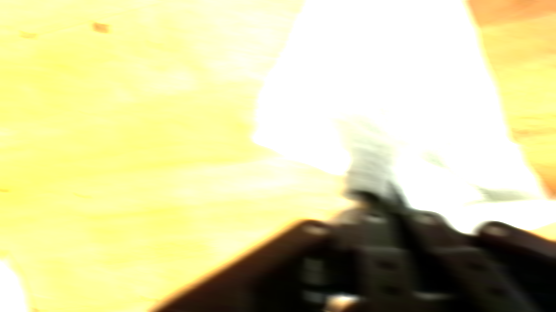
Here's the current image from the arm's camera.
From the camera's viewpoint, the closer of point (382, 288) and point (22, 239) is point (382, 288).
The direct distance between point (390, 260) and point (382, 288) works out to 1 centimetre.
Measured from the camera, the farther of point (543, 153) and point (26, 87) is point (26, 87).
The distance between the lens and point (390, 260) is 10 centimetres.
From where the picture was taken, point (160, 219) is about 44 centimetres away.
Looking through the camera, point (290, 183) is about 39 centimetres away.
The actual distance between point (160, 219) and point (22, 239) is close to 17 centimetres.
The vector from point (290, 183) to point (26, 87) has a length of 26 centimetres.
